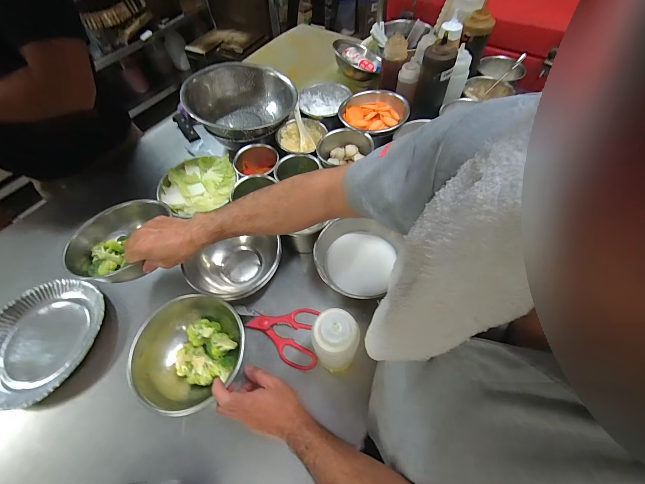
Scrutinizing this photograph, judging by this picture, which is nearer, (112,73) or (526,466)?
(526,466)

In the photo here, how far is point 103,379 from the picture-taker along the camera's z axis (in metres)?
0.49

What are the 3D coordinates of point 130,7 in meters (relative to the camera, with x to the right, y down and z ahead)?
(-1.112, -1.360, 1.630)

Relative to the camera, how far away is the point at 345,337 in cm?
34.6

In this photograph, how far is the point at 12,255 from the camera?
642 mm

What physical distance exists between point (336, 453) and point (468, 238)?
0.31m

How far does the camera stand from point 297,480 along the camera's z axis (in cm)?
40.8

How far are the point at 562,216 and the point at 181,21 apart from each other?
2.59 meters

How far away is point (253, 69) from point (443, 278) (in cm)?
75.8

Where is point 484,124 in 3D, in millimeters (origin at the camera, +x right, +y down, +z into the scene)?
(133, -97, 231)

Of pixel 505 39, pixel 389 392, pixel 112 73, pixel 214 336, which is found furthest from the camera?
pixel 112 73

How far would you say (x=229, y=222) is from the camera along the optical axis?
0.41 m

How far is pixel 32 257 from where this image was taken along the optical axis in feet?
2.06

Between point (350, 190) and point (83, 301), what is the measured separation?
55.9 centimetres

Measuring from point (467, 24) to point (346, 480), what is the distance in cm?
87.8

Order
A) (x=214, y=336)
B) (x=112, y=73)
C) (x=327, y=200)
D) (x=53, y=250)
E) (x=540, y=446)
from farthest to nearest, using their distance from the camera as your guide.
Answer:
(x=112, y=73) → (x=53, y=250) → (x=214, y=336) → (x=327, y=200) → (x=540, y=446)

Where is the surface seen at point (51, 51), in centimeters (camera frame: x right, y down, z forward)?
(-50.1, -35.3, 52.0)

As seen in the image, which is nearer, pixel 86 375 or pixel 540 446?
pixel 540 446

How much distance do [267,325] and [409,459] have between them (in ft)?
0.97

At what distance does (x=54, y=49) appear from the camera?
0.52m

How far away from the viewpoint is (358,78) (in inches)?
29.63

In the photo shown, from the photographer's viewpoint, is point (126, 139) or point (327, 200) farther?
point (126, 139)

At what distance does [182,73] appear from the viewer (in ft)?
7.05
